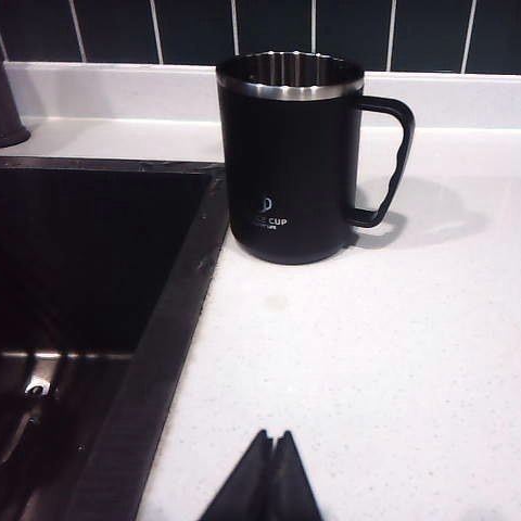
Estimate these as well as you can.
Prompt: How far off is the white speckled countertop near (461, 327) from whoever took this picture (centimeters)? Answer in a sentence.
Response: Relative to the camera, the white speckled countertop near (461, 327) sits at a depth of 27 centimeters.

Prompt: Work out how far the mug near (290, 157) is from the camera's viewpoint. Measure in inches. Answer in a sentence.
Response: From the viewpoint of this photo, the mug near (290, 157) is 10 inches away.

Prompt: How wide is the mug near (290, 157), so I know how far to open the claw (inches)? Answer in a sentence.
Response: To grasp the mug near (290, 157), the gripper must open about 4 inches.

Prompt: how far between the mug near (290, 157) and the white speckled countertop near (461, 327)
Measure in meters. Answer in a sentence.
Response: Between the mug near (290, 157) and the white speckled countertop near (461, 327), the distance is 0.13 meters.

